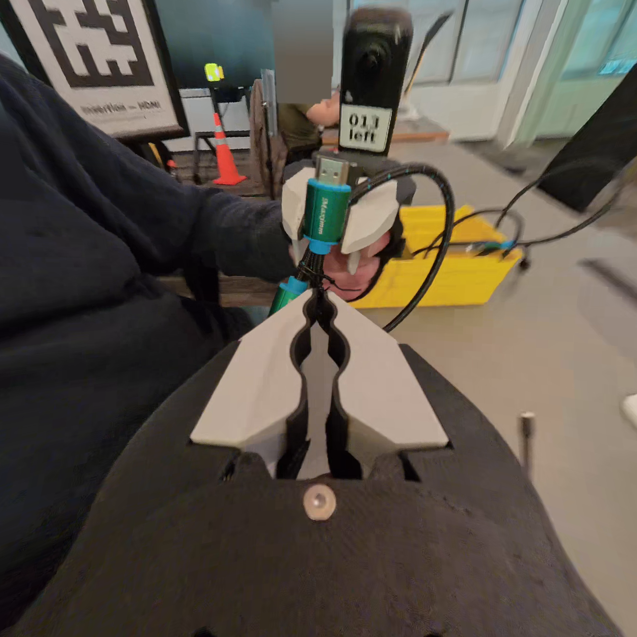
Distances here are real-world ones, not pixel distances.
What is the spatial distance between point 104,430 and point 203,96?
5.176 meters

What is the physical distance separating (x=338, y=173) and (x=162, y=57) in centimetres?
71.0

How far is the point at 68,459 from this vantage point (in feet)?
0.619

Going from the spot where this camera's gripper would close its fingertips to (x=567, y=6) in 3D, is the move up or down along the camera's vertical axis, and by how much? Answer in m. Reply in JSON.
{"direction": "up", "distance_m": 3.723}

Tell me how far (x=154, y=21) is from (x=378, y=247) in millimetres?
704

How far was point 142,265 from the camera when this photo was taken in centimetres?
36.5

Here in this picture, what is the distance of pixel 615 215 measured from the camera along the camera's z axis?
2276 millimetres

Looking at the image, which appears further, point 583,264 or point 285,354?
point 583,264

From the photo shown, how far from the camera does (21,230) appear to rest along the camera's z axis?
20.3 centimetres

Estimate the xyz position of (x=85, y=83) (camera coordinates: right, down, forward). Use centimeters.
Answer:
(-41.4, -41.8, 47.4)

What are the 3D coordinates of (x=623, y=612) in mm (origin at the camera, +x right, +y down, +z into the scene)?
(240, 231, 210)

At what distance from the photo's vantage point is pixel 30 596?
0.179 meters

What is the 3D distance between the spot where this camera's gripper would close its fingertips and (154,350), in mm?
208

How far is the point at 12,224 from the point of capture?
199 millimetres

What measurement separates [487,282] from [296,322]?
44.5 cm

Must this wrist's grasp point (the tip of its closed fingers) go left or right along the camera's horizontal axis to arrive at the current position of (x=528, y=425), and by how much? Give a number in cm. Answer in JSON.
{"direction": "right", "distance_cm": 24.8}

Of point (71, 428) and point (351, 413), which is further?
point (71, 428)

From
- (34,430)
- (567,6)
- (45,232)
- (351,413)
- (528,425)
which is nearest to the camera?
(351,413)

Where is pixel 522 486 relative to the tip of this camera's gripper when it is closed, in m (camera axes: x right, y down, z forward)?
(0.042, 0.050, -0.097)

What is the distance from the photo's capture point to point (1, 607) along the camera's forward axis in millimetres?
168

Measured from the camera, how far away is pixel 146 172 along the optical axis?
0.333 m

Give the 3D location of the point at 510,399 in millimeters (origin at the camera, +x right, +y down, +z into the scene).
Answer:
(249, 105, 346)

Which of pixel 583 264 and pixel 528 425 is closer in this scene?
pixel 528 425

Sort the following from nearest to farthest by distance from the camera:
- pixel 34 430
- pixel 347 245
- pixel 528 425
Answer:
pixel 347 245
pixel 34 430
pixel 528 425

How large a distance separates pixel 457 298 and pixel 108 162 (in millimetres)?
521

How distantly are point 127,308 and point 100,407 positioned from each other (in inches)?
3.98

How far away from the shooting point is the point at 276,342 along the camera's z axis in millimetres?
95
